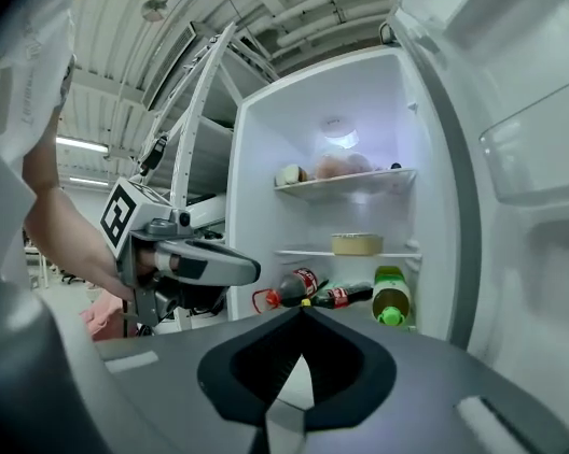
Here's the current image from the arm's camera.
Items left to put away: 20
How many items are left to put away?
There are 20 items left to put away.
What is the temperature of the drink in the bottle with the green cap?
Can't tell from a photo.
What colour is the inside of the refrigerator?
The inside of the refrigerator is white.
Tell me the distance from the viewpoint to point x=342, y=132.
~48.6 cm
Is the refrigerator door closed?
No, the refrigerator door is open.
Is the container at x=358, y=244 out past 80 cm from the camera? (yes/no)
no
